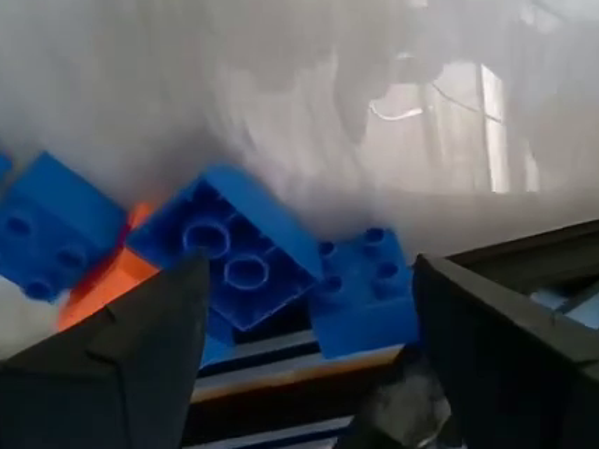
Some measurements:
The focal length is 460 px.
**Question:** Would the centre of the photo get closer to the orange block at (126, 269) if the orange block at (126, 269) were nudged slightly rightward?
**Answer:** yes

**Question:** Suppose the picture is shown in a mirror. Does the orange block at (126, 269) then appear on the left?
**Answer:** no

